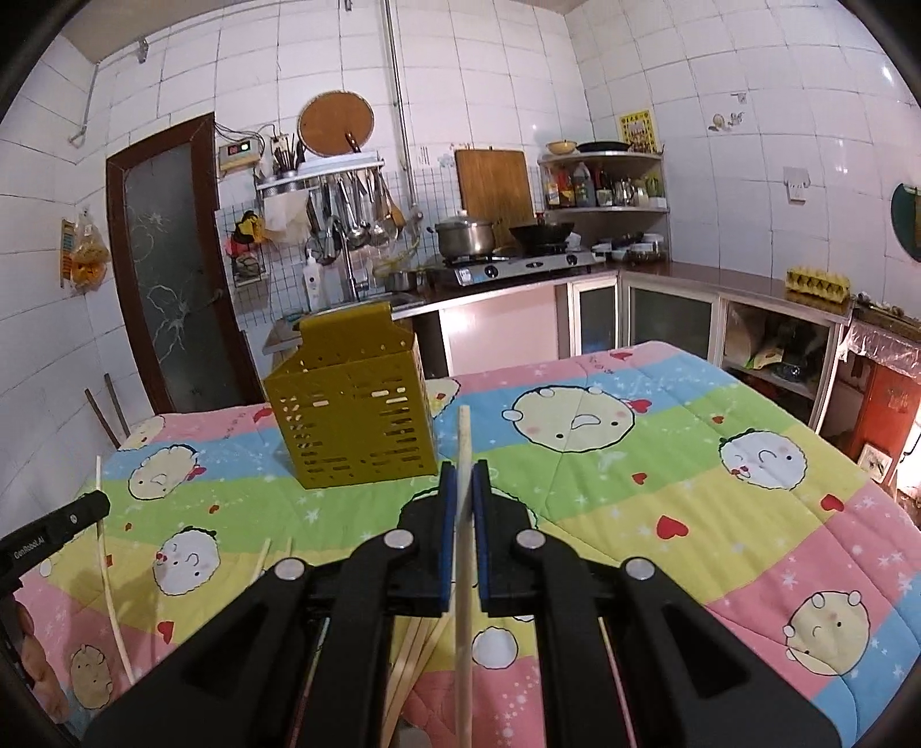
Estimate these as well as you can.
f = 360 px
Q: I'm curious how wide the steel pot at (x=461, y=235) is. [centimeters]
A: Approx. 23cm
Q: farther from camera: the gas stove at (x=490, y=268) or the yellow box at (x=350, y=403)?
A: The gas stove
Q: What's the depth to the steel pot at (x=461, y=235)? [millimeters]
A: Approx. 1364mm
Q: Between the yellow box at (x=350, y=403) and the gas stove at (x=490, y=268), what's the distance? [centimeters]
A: Approx. 113cm
